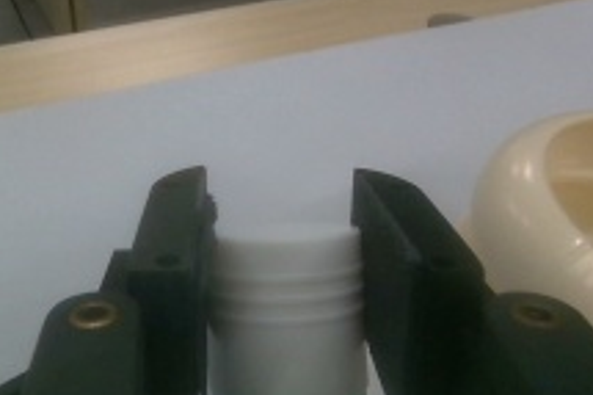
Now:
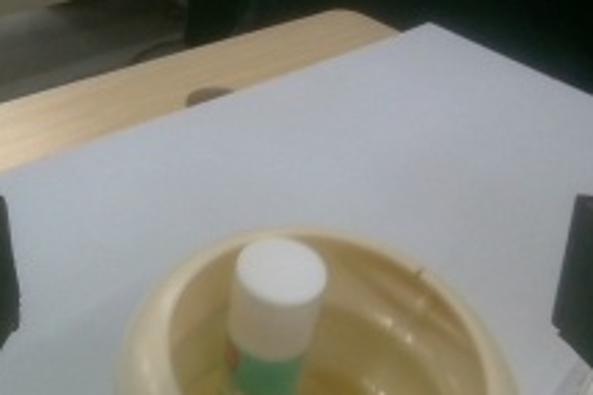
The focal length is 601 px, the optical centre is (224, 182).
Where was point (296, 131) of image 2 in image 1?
[548, 62]
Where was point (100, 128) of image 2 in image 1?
[347, 37]
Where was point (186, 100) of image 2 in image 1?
[426, 22]
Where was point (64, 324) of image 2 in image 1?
[339, 192]
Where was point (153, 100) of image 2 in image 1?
[395, 19]
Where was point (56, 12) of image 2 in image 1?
out of view
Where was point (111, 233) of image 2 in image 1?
[374, 126]
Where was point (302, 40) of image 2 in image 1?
out of view
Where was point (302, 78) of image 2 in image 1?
[553, 13]
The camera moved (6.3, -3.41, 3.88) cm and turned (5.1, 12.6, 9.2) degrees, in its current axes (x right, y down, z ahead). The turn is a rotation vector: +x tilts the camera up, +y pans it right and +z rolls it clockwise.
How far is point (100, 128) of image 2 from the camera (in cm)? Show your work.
In image 1: (347, 37)
Lens distortion: small
Without the rotation = (347, 37) rotated by (-5.1, -12.6, -9.2) degrees = (193, 88)
Disparity in x = 193 − 100 = 93 px
Pixels from centre = 193 − 224 = -31 px
Depth = (focal length × move right − pixels from centre × move ahead) ÷ disparity = (601 × 6.3 − (-31) × 3.88) ÷ 93 = (3786.3 − (-120.28)) ÷ 93 = 3906.58 ÷ 93 = 42.0 cm
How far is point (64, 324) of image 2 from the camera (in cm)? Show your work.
In image 1: (339, 192)
Lens distortion: small
Without the rotation = (339, 192) rotated by (-5.1, -12.6, -9.2) degrees = (211, 237)
Disparity in x = 211 − 64 = 147 px
Pixels from centre = 211 − 224 = -13 px
Depth = (focal length × move right − pixels from centre × move ahead) ÷ disparity = (601 × 6.3 − (-13) × 3.88) ÷ 147 = (3786.3 − (-50.44)) ÷ 147 = 3836.74 ÷ 147 = 26.1 cm
